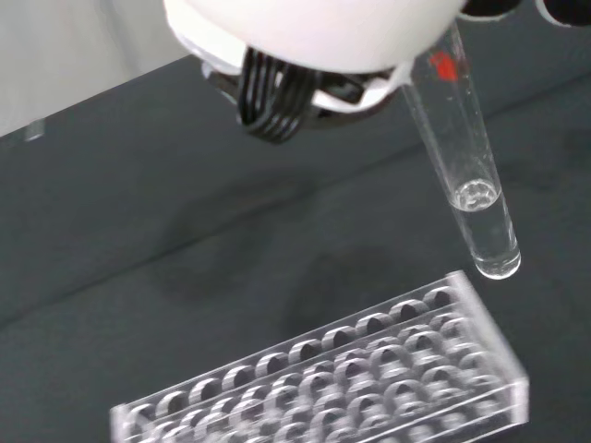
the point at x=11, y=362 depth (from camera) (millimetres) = 530
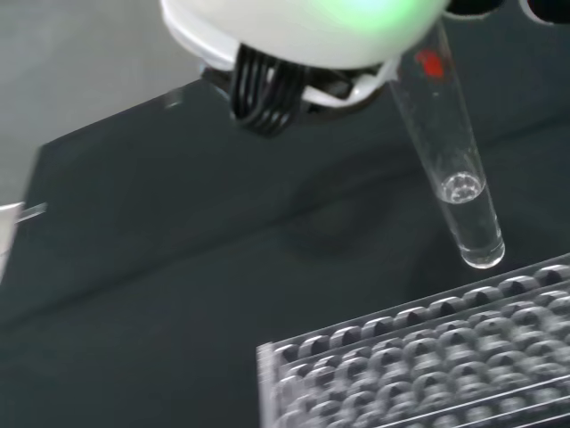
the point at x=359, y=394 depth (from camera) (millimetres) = 431
